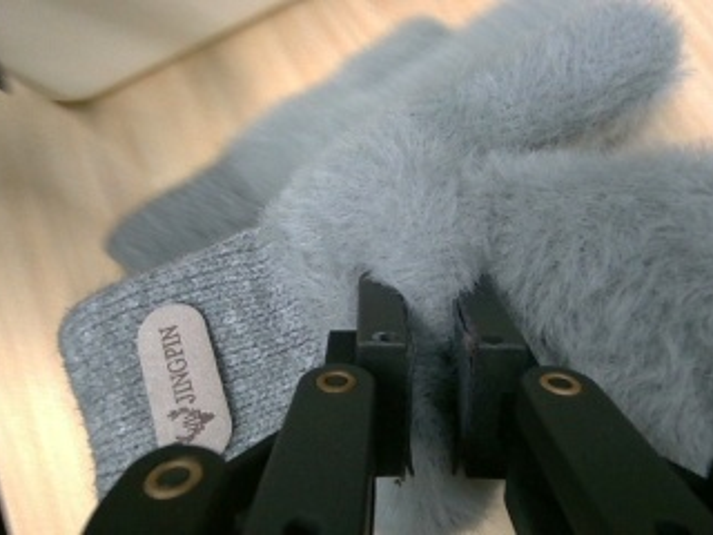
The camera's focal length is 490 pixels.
the spot at pixel (348, 342) observed depth: 3 inches
farther item, the spot at pixel (61, 177) vs the spot at pixel (544, 279): the spot at pixel (61, 177)
nearer to lens (the spot at pixel (70, 400) / the spot at pixel (226, 34)): the spot at pixel (70, 400)
